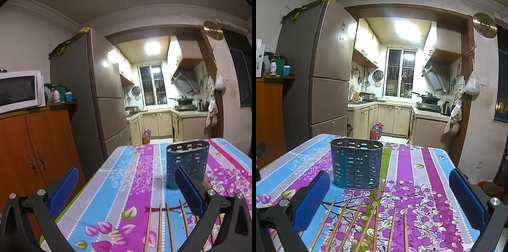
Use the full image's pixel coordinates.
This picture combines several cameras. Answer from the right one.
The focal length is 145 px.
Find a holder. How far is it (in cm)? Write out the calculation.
Position in the image: (356, 163)
Endpoints: (331, 161), (381, 165)
Span in pixels = sqrt((381 - 331)^2 + (165 - 161)^2) = 50 px
Physical span ≈ 14.6 cm
Depth = focal length * physical span / span in pixels = 145 * 14.6 / 50 = 42.3 cm
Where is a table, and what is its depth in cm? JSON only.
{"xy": [436, 188], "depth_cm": 44.8}
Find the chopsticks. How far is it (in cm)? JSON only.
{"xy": [364, 232], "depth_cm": 25.9}
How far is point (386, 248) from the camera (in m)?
0.227
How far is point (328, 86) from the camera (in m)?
1.061
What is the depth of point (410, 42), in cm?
299.2
